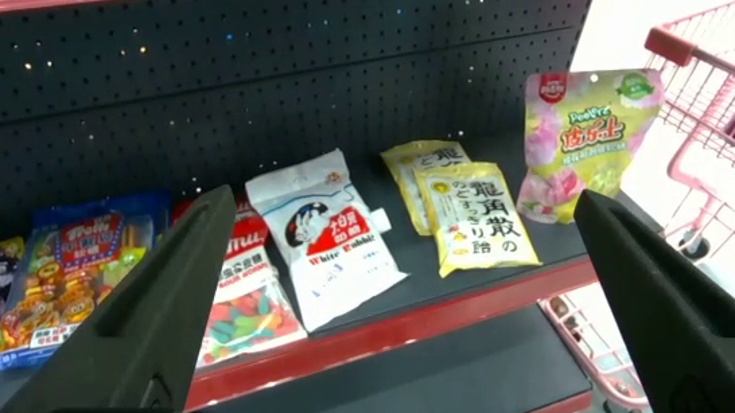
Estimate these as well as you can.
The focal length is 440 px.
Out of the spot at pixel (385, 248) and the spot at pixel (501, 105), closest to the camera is the spot at pixel (385, 248).
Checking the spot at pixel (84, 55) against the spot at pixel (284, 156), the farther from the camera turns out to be the spot at pixel (284, 156).
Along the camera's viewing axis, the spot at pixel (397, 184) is 66.4 cm out.
